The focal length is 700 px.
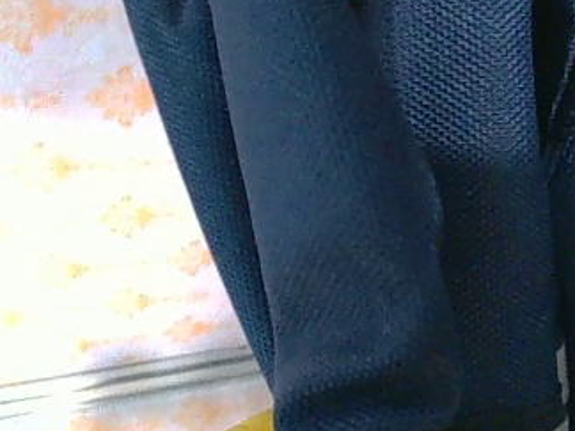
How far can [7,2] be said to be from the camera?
423 mm

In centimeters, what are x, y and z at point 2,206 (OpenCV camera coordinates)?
(-22.4, -0.8, 56.6)

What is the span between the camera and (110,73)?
0.48 m

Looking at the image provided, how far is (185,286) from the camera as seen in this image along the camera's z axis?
723mm

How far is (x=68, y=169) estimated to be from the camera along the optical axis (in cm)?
55.1

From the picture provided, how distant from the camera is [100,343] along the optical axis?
773mm

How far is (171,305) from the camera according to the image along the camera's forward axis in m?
0.75

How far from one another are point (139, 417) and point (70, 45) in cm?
49.7

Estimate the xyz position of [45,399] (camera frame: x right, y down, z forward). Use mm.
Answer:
(-266, 203, 797)

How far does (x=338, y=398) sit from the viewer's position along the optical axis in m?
0.06

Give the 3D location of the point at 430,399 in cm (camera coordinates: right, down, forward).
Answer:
(1.3, 1.7, 6.3)

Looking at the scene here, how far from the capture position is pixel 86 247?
0.64m

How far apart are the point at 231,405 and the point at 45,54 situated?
0.52m

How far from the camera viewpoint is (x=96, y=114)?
0.51 metres
